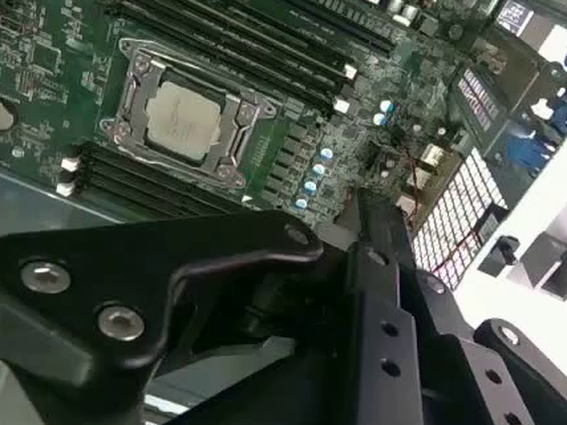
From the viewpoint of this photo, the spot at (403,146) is 34.5 centimetres away.
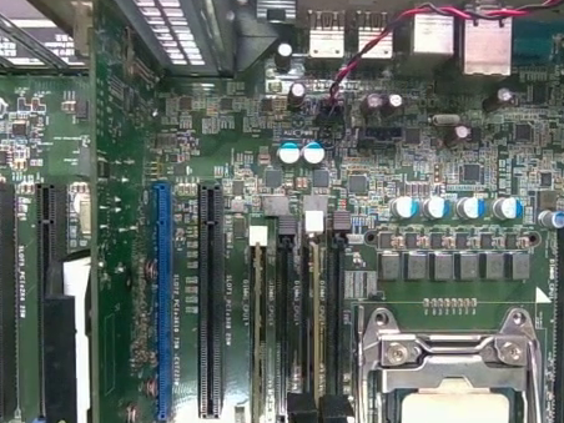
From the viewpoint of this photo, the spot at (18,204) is 19.3 centimetres away.
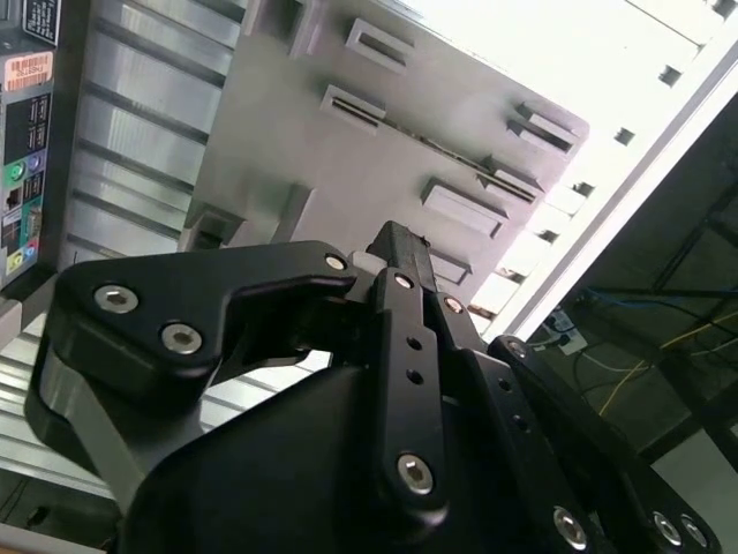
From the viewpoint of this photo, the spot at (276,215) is 32.1 centimetres away.
